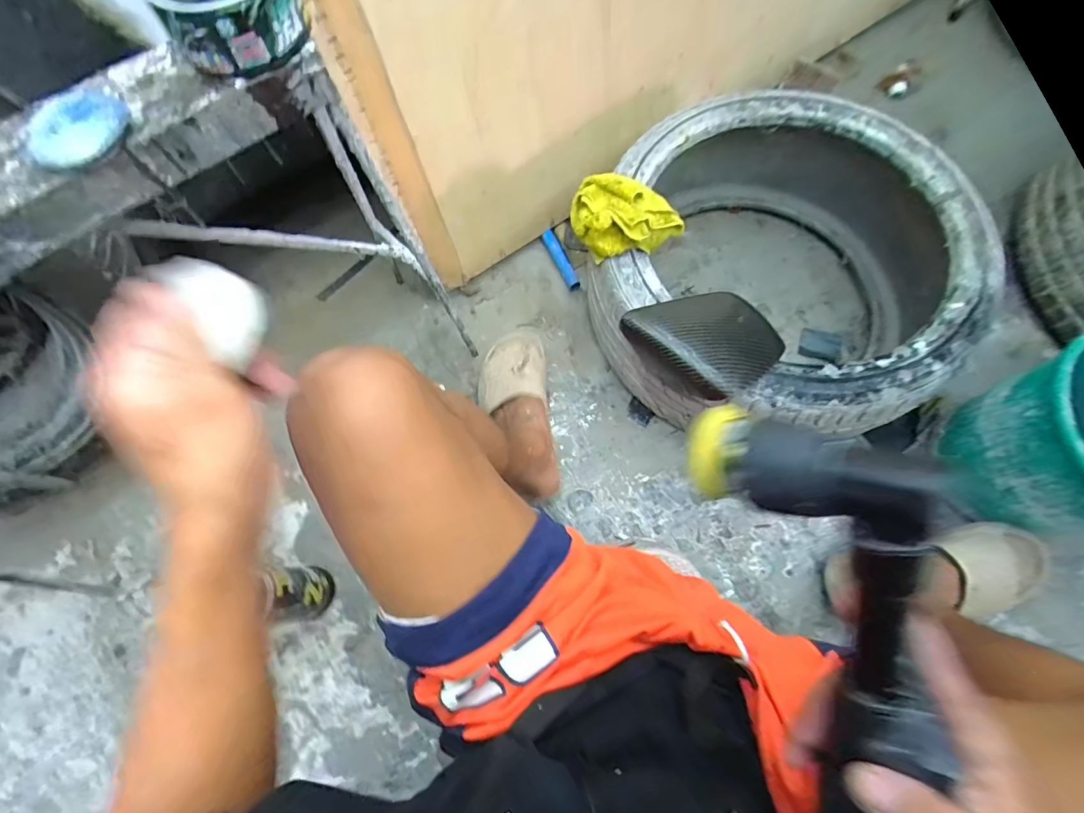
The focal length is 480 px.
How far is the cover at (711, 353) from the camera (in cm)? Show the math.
Endpoints: (631, 309), (734, 396)
Physical size ≈ 18.6 cm
Apparent size = √((734 − 631)² + (396 − 309)²) = 135 px
Distance from the camera = focal length × physical size / apparent size = 480 × 18.6 / 135 = 66.1 cm
